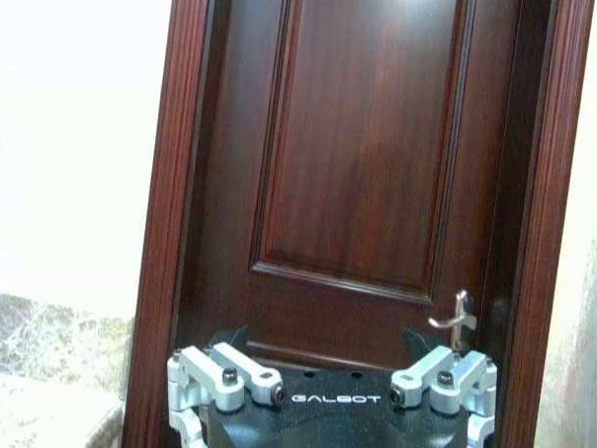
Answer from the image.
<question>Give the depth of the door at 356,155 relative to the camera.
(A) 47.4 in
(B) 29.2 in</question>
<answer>B</answer>
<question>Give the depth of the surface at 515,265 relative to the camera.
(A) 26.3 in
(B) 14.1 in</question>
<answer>A</answer>
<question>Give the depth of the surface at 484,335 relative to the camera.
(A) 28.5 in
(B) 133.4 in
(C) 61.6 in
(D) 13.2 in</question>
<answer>A</answer>
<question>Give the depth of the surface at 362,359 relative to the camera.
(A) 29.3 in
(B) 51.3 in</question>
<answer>A</answer>
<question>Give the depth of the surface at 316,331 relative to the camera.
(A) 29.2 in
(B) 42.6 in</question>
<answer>A</answer>
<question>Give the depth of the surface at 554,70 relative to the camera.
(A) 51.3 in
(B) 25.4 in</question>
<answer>B</answer>
